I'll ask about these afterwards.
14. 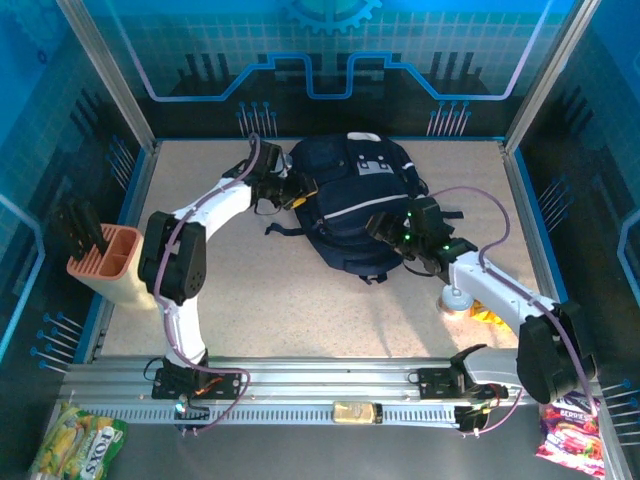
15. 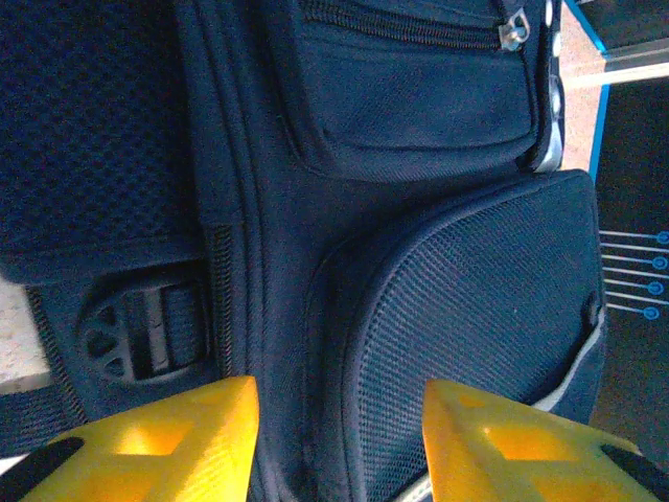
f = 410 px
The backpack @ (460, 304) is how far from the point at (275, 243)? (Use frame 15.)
Approximately 75 mm.
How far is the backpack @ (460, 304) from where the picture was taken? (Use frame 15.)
Approximately 151 mm.
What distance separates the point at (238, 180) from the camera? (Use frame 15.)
Approximately 109 mm.
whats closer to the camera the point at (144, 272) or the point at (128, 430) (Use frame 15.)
The point at (128, 430).
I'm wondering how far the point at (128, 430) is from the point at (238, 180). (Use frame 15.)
Approximately 65 mm.
